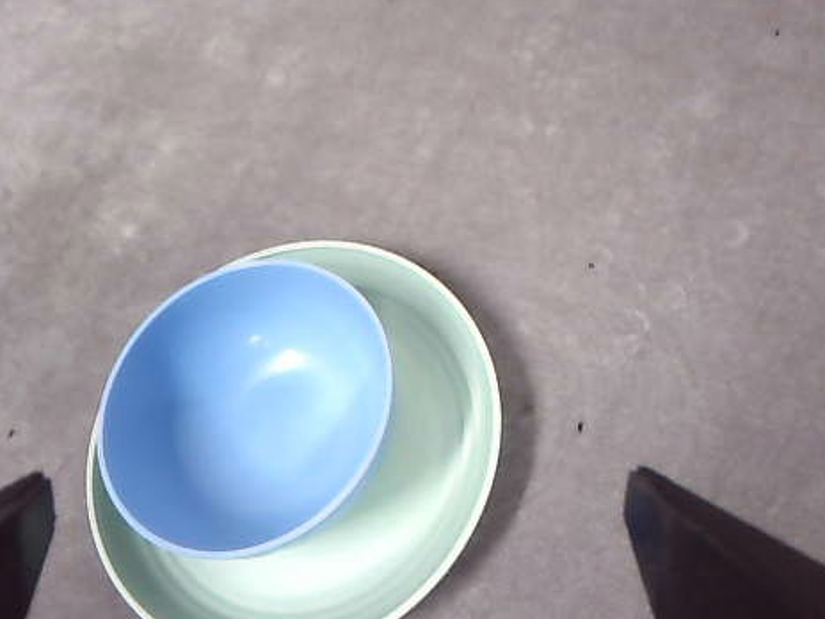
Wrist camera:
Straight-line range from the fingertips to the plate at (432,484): 243 mm.
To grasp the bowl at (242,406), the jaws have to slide left.
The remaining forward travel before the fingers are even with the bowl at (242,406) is 253 mm.
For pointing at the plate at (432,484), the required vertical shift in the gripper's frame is down.
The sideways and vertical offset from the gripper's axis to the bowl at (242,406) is 49 mm to the left and 122 mm down.
